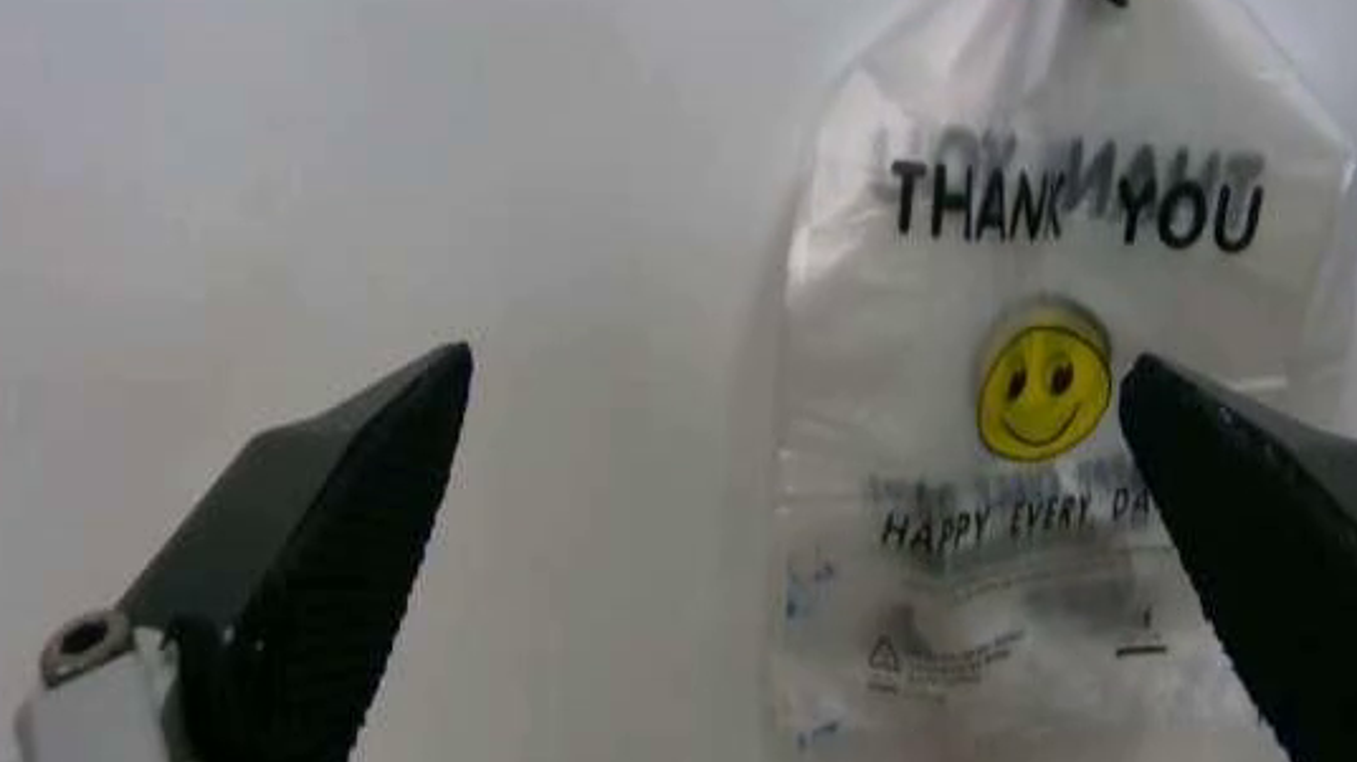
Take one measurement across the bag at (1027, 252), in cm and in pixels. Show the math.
True span: about 33.1 cm
Edge pixels: (791, 243), (1352, 265)
Apparent span = sqrt((1352 - 791)^2 + (265 - 243)^2) = 561 px
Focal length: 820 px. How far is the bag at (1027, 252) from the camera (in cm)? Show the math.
Distance from the camera = focal length * true span / apparent span = 820 * 33.1 / 561 = 48.4 cm
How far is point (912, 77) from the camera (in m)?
0.445
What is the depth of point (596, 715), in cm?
54.7
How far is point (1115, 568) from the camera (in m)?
0.520
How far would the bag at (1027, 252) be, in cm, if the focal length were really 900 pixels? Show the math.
Distance from the camera = focal length * true span / apparent span = 900 * 33.1 / 561 = 53.1 cm
